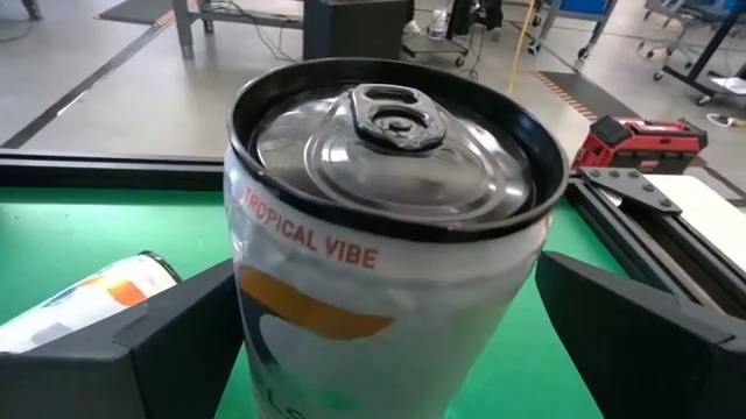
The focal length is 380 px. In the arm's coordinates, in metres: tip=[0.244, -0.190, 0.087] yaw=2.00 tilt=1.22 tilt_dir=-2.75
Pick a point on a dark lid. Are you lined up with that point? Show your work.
Dark lid: at (385, 143)
Spot straight below the gripper: (408, 274)
Gap right in the image ≈ -0.013 m
Gap up in the image ≈ -0.006 m, ignoring height (the point only appears above the landing spot because of the viewpoint)
Image right, in the arm's axes = (cos(yaw), sin(yaw)) = (cos(2.00), sin(2.00)) = (-0.416, 0.909)
Image up, in the arm's axes = (-sin(yaw), cos(yaw)) = (-0.909, -0.416)
Move = gap right * image right + gap up * image up = -0.013 * (-0.416, 0.909) + (-0.006) * (-0.909, -0.416) = (0.011, -0.009) m
Target = tip + move = (0.244, -0.190) + (0.011, -0.009) = (0.255, -0.199) m
Distance to move = sqrt(0.011^2 + (-0.009)^2) = 0.014 m
Lined up (within 0.02 m)? 0.014 < 0.02, so yes
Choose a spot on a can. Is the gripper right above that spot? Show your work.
Can: at (394, 185)
Spot straight below the gripper: (408, 274)
Gap right in the image ≈ -0.011 m
Gap up in the image ≈ -0.017 m, ignoring height (the point only appears above the landing spot because of the viewpoint)
Image right, in the arm's axes = (cos(yaw), sin(yaw)) = (cos(2.00), sin(2.00)) = (-0.416, 0.909)
Image up, in the arm's axes = (-sin(yaw), cos(yaw)) = (-0.909, -0.416)
Move = gap right * image right + gap up * image up = -0.011 * (-0.416, 0.909) + (-0.017) * (-0.909, -0.416) = (0.020, -0.003) m
Target = tip + move = (0.244, -0.190) + (0.020, -0.003) = (0.264, -0.193) m
Distance to move = sqrt(0.020^2 + (-0.003)^2) = 0.02022 m
Lined up (within 0.02 m)? 0.02022 >= 0.02, so no
